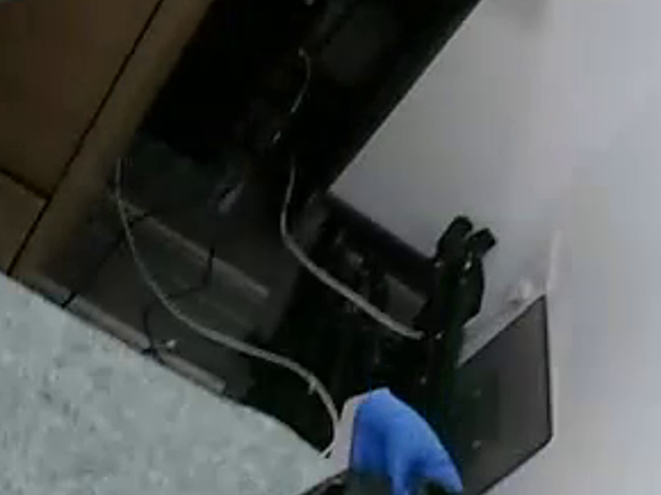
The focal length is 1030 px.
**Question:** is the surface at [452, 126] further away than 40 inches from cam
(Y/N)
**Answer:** Y

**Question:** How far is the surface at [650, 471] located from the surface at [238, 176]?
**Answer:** That's roughly 30.2 inches.

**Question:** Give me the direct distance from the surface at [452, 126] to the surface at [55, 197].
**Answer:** ~21.4 inches

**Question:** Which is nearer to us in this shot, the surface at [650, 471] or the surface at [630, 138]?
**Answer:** The surface at [650, 471] is the nearer one.

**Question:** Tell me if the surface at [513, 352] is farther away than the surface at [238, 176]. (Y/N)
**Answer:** N

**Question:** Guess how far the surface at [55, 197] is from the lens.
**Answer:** That's 43.2 inches.

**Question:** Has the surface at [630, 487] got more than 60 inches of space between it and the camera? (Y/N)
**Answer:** N

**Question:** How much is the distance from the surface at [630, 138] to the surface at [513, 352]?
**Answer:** Just about 11.0 inches.

